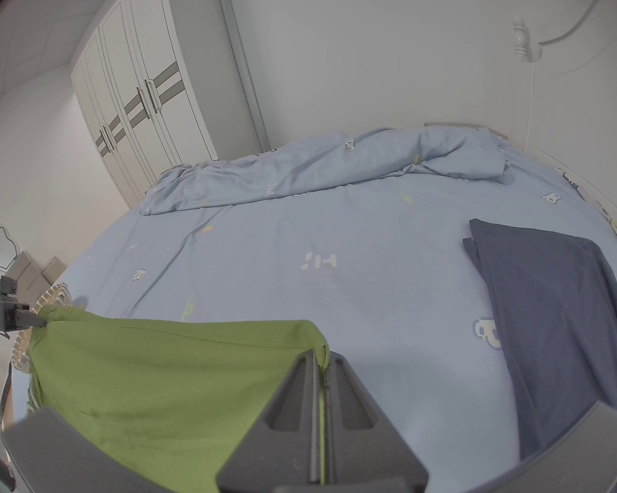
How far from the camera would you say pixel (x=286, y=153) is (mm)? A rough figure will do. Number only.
594
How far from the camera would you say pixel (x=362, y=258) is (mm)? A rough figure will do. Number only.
258
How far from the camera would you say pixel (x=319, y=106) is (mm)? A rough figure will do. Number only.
1178
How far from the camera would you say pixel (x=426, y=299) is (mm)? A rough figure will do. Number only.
189
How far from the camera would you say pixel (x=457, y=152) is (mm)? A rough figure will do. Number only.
389
